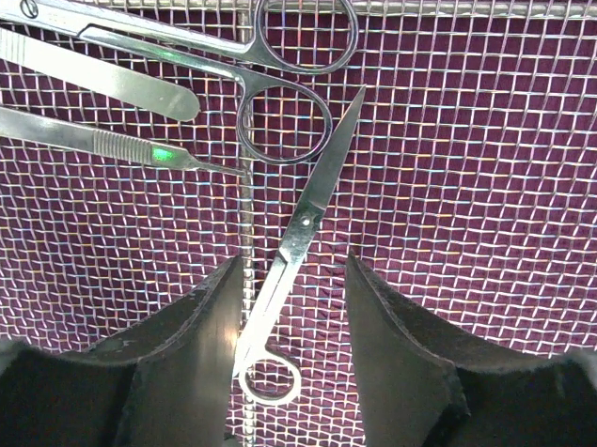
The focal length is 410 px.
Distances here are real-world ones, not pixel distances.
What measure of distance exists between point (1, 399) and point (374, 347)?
7.6 cm

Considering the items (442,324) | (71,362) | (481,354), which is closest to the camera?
(71,362)

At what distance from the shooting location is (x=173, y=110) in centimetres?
14.2

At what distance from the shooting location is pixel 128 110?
5.66 inches

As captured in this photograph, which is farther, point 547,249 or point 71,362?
point 547,249

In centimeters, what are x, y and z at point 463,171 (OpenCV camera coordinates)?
(5.6, -1.8, 13.8)

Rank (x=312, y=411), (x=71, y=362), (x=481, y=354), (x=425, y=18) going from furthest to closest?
(x=312, y=411) → (x=425, y=18) → (x=481, y=354) → (x=71, y=362)

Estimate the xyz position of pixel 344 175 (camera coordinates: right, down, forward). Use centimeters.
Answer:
(1.6, -1.7, 14.4)

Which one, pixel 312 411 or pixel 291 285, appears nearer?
pixel 291 285

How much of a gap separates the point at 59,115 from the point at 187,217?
2.34 inches

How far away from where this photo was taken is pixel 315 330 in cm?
17.1

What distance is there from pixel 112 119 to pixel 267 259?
0.077 metres

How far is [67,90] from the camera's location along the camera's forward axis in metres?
0.144

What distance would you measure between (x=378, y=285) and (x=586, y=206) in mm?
83

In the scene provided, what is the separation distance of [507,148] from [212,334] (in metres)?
0.110

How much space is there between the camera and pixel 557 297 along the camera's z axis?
5.96 inches

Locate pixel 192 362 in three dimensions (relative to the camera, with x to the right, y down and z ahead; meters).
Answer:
(-0.019, 0.026, 0.074)

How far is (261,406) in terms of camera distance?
190 mm

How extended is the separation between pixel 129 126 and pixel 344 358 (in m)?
0.127

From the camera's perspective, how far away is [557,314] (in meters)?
0.154

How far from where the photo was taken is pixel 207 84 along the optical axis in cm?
13.8

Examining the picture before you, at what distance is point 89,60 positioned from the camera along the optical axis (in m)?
0.138

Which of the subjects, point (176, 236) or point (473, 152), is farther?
point (176, 236)
